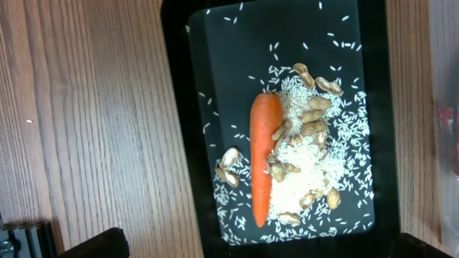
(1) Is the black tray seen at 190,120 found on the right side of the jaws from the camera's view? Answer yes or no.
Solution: no
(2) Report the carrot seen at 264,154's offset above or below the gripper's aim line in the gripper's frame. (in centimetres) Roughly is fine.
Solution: 5 cm down
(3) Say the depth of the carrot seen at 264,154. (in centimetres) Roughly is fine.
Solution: 26 cm
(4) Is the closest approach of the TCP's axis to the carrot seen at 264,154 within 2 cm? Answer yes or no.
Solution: no
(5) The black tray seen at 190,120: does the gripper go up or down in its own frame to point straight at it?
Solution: down
